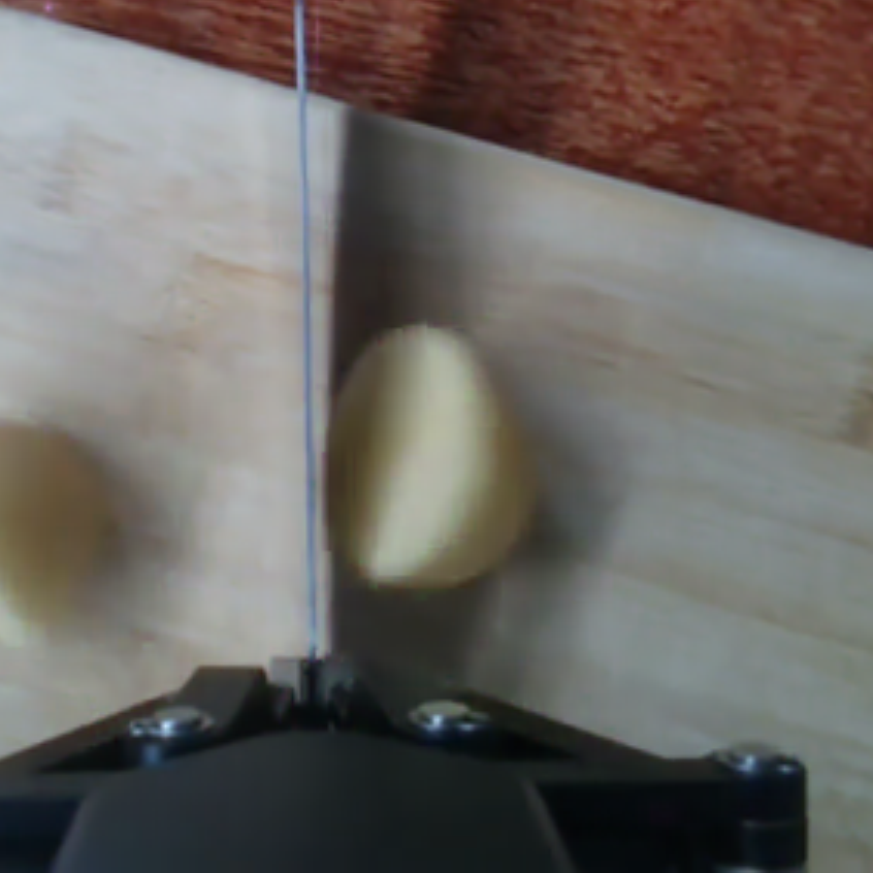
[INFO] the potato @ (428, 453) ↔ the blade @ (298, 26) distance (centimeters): 10.6
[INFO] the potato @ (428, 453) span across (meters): 0.037
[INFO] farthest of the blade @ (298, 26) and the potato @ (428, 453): blade
